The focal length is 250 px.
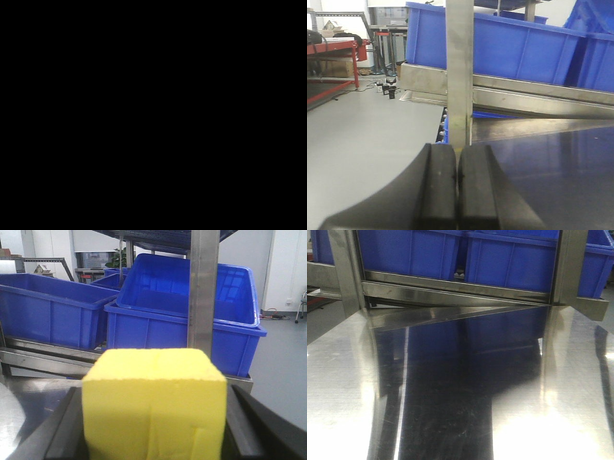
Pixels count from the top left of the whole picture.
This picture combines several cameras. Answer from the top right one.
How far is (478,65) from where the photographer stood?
0.691 m

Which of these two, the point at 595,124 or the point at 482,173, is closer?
the point at 482,173

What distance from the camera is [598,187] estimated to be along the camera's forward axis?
36.9 cm

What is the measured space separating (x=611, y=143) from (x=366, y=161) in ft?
4.663

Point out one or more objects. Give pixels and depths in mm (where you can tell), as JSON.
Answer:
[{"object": "red bench", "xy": [333, 47]}, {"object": "grey floor", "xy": [353, 139], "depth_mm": 1940}, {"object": "steel rail", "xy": [523, 90], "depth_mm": 680}, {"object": "steel post", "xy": [460, 67], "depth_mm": 603}, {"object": "long blue bin", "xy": [523, 46], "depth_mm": 679}]

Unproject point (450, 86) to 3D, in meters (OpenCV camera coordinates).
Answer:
(-0.023, -0.068, 0.619)

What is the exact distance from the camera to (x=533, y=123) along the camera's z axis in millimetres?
619

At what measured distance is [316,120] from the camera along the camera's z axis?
2335 millimetres

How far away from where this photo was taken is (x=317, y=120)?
2319 millimetres

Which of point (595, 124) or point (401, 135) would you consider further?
point (401, 135)

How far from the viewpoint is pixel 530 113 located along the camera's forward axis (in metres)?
0.664

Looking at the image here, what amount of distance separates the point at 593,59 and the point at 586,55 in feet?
0.075

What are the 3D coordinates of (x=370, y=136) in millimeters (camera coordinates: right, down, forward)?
(-700, 169, 1985)

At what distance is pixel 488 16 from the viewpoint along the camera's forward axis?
657 mm

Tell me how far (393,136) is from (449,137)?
1.444 metres

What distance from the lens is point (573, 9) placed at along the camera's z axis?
0.836 metres

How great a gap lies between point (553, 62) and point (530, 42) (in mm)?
83

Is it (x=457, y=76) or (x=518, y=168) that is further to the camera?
(x=457, y=76)
